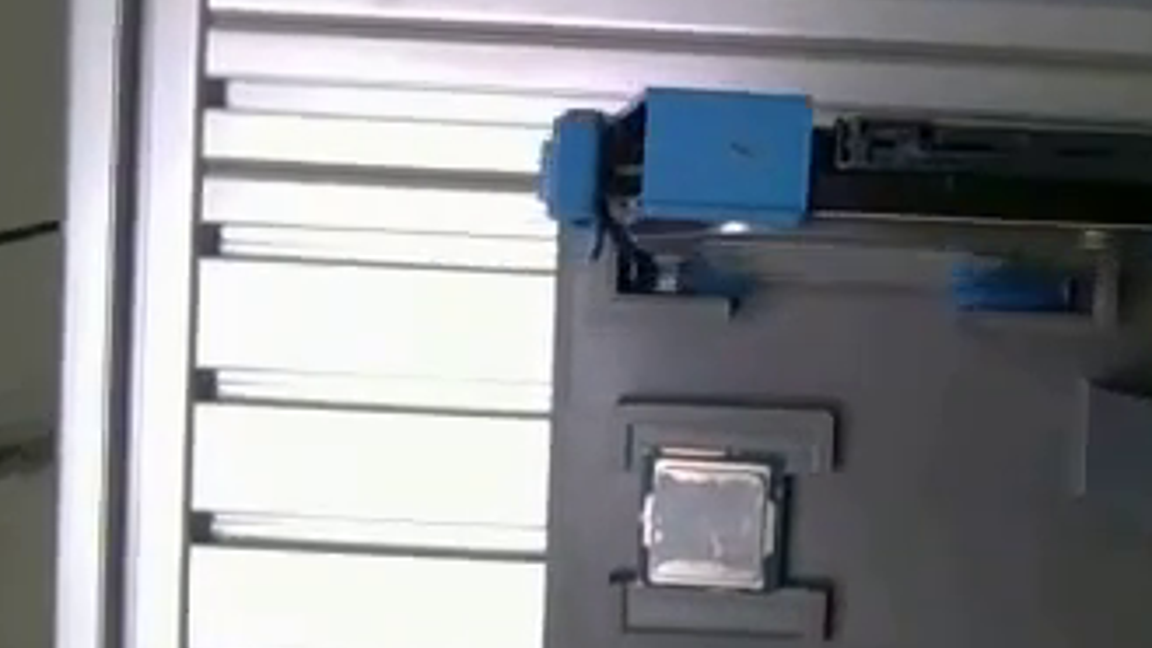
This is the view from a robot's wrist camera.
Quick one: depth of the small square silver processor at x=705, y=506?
The camera is 35.8cm from the small square silver processor at x=705, y=506.
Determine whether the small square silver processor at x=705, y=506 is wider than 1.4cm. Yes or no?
Yes.
